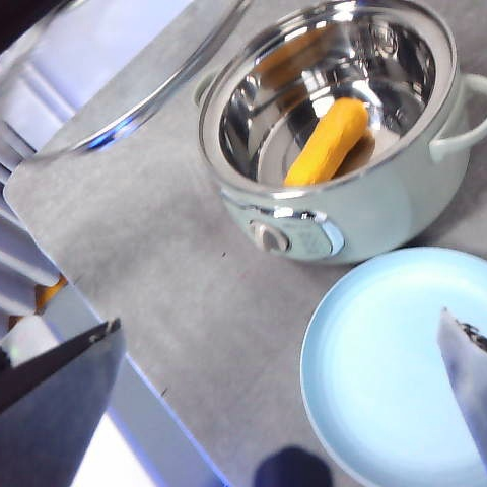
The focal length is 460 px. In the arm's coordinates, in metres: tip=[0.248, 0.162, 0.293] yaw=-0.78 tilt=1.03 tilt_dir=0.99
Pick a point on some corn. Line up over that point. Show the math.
Corn: pixel (329, 142)
Spot straight below the gripper: (396, 479)
Offset right in the picture: about -0.015 m
Offset up in the picture: about 0.274 m
Picture right, in the arm's axes = (cos(yaw), sin(yaw)) = (cos(-0.78), sin(-0.78)) = (0.711, -0.703)
Picture up, in the arm's axes = (-sin(yaw), cos(yaw)) = (0.703, 0.711)
Move = offset right * picture right + offset up * picture up = -0.015 * (0.711, -0.703) + 0.274 * (0.703, 0.711) = (0.182, 0.205) m
Target = tip + move = (0.248, 0.162) + (0.182, 0.205) = (0.430, 0.367) m
Length of the move = sqrt(0.182^2 + 0.205^2) = 0.274 m
Already lined up (within 0.02 m)? 0.274 >= 0.02, so no
